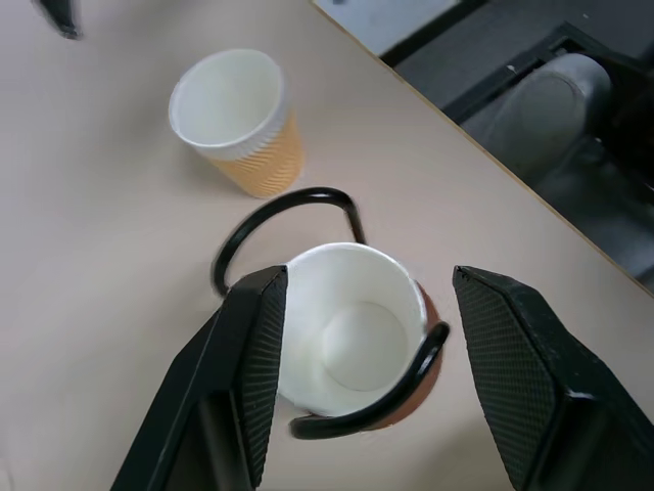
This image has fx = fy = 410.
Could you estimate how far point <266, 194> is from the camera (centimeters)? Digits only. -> 30.1
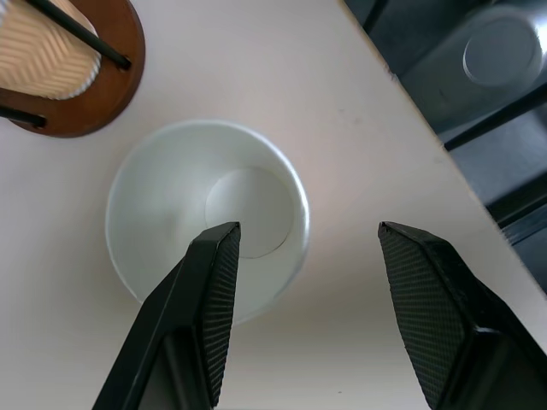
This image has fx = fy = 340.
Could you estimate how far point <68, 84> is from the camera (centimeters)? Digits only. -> 19.2
